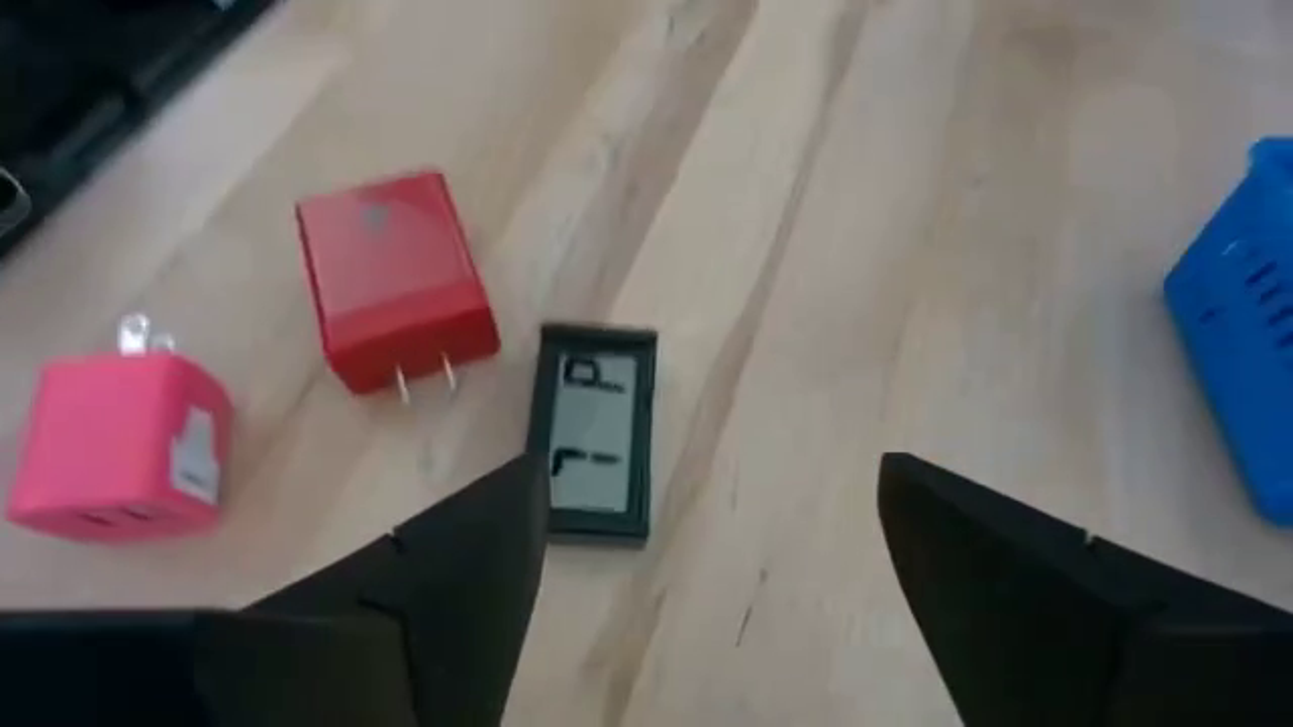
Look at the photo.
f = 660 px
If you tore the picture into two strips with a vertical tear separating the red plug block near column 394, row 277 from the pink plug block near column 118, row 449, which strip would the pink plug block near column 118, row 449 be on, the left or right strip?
left
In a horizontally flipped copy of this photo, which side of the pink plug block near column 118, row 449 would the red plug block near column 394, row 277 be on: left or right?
left
